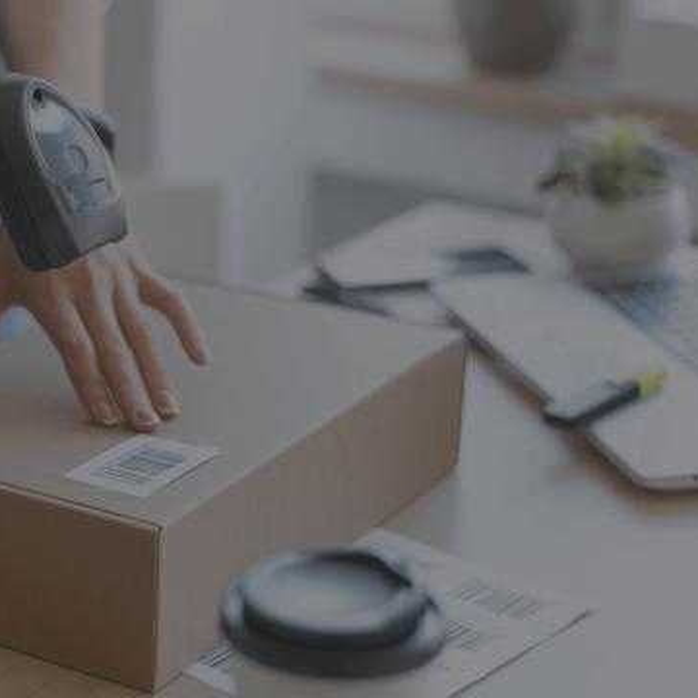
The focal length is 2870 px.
I'd like to know the width of the yellow highlighter.
~2 centimetres.

The white plant pot — how long is it?
~11 centimetres.

Nearer to camera: the white plant pot, or the barcode scanner?
The barcode scanner.

For this image, determine the depth of the box lid.
~173 centimetres.

How long is the white paper near (142, 466) physically?
~9 centimetres.

